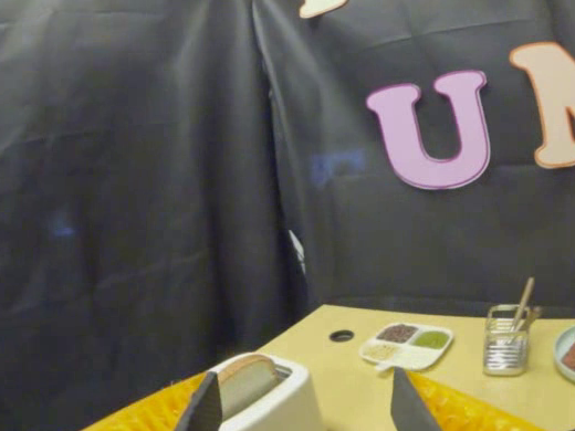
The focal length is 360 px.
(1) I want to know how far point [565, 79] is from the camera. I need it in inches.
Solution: That's 22.8 inches.
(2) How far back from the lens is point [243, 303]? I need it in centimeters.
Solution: 103.4 centimeters from the camera.
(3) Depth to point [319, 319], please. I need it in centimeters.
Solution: The depth is 89.0 centimeters.
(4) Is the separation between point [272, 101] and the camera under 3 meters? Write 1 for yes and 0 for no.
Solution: 1
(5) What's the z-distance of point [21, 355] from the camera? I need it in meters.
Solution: Looks like 0.569 meters.
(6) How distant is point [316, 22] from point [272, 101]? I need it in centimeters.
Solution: Roughly 33.3 centimeters.
